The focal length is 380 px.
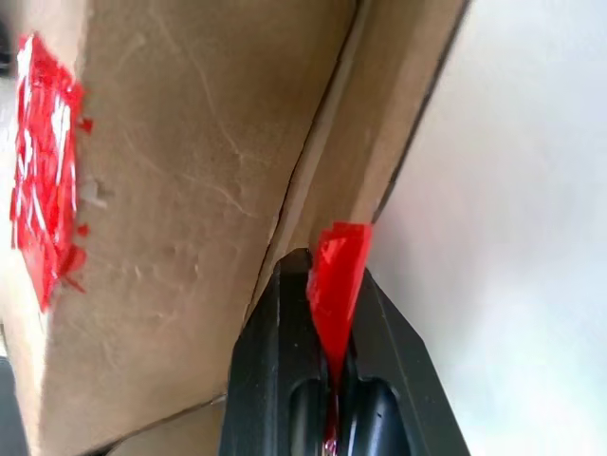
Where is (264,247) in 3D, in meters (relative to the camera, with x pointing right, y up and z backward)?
(-0.009, -0.006, -0.100)

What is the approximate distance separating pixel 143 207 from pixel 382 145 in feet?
0.16

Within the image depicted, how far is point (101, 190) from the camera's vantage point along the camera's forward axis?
0.07 metres

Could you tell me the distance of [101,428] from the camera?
4.00 inches

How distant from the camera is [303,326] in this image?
0.06 metres

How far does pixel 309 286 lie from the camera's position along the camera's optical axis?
69mm

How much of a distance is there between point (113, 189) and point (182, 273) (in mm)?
28

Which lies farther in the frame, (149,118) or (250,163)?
(250,163)

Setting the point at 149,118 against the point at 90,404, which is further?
the point at 90,404

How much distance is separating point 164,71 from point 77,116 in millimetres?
15

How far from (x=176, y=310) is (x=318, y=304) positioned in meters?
0.04

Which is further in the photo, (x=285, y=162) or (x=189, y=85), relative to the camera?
(x=285, y=162)

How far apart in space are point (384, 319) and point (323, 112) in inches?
1.90

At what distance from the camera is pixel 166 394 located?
108mm

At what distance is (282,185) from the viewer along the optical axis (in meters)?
0.09

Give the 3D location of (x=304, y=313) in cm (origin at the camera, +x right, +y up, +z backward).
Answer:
(0.1, -1.5, -6.6)

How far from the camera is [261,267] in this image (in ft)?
0.34

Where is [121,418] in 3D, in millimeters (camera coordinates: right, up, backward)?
(-49, -54, -103)

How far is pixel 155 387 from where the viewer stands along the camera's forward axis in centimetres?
10.4

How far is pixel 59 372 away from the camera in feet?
0.27

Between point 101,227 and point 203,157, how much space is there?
0.02m
